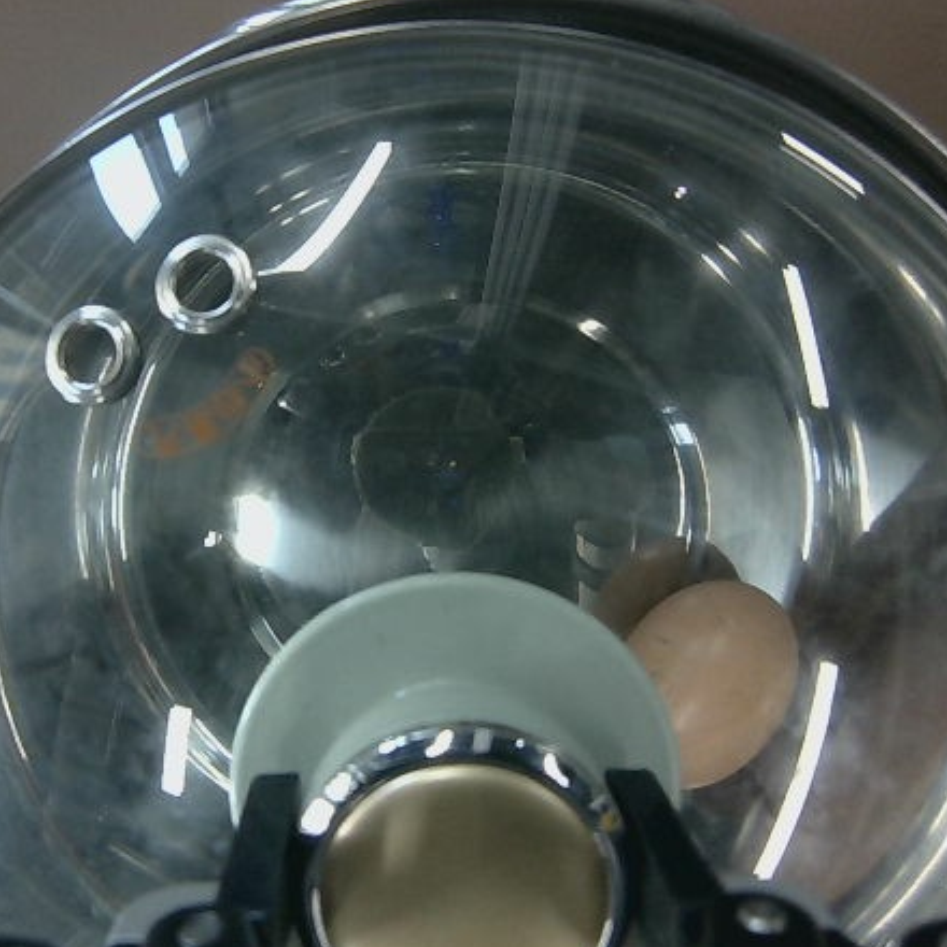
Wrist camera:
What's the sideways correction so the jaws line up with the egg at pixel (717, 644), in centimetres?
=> 7.5 centimetres right
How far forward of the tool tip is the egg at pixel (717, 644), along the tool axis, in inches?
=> 3.7 inches
